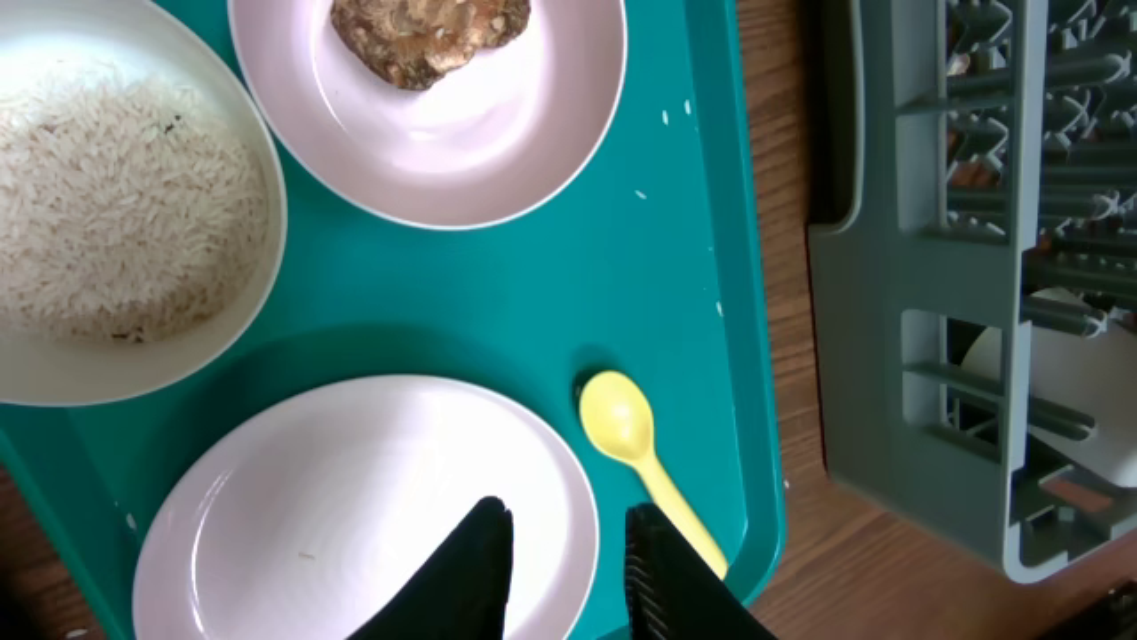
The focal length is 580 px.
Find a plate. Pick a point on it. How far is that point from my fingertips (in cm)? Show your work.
Where the fingertips would meet: at (563, 526), depth ≈ 9.5 cm
Plate: at (317, 505), depth ≈ 24.3 cm
Forward = object depth - fingertip depth = 24.3 - 9.5 = 14.8 cm
Right of the fingertips ≈ -10.6 cm
Down from the fingertips ≈ 4.4 cm
Total distance = √(forward² + right² + down²) = √(14.8² + (-10.6)² + 4.4²) = 18.7 cm
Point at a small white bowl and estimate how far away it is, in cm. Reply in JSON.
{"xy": [452, 157], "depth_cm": 22.3}
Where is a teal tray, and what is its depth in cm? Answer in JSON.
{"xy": [535, 301], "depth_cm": 25.6}
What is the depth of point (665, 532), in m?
0.079
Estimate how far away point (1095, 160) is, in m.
0.320
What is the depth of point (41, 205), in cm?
17.8
